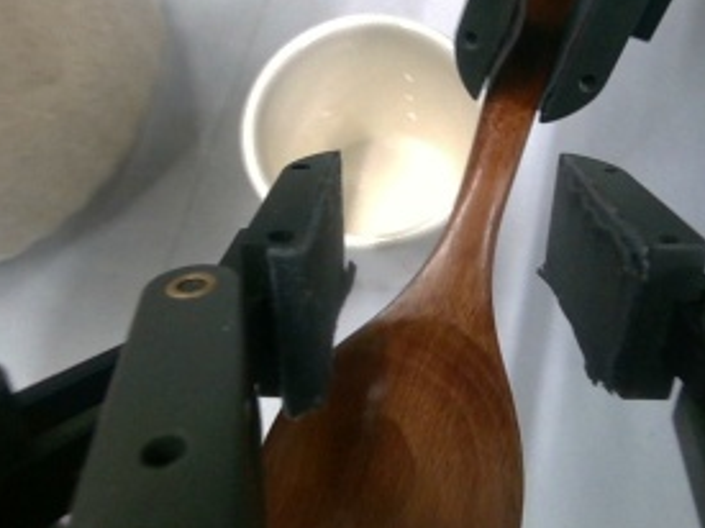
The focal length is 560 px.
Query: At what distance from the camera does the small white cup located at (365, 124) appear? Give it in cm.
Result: 19.0 centimeters.
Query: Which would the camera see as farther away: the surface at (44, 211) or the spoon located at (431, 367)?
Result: The surface at (44, 211).
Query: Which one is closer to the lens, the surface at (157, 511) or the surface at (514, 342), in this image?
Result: The surface at (157, 511).
